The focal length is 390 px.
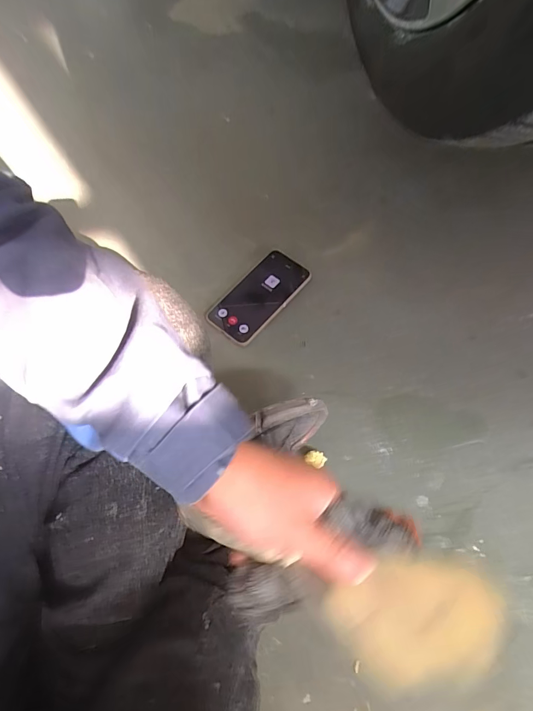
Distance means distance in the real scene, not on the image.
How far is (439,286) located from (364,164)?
0.995ft

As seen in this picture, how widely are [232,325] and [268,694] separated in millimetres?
438

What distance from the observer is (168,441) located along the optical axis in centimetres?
21.8

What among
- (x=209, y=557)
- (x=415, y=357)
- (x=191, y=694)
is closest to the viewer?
(x=191, y=694)

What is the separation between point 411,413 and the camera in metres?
0.512

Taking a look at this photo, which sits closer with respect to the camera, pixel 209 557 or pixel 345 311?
pixel 209 557

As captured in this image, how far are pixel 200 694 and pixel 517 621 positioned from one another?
1.159ft

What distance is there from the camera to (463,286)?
591 mm

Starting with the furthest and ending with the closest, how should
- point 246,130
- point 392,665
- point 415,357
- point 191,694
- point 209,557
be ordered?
point 246,130 > point 415,357 > point 209,557 > point 191,694 > point 392,665

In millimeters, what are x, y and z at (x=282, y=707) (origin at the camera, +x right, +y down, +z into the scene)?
(17, 364, 373)

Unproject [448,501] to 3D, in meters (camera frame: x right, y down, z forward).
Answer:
(0.219, 0.177, 0.464)

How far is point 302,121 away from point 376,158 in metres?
0.275

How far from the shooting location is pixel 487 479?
0.477 meters

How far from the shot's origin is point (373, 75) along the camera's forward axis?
0.405 m

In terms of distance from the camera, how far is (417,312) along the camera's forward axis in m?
0.571

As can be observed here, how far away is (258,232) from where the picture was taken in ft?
3.202

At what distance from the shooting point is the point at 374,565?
22.4 cm

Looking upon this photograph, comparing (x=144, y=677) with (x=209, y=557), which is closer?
(x=144, y=677)

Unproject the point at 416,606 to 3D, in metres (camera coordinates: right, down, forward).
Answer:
(0.084, 0.141, 0.210)

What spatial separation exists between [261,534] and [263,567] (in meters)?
0.038

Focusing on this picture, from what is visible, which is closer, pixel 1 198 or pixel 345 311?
pixel 1 198

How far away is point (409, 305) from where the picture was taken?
22.63 inches

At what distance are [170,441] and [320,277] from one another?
0.440 metres
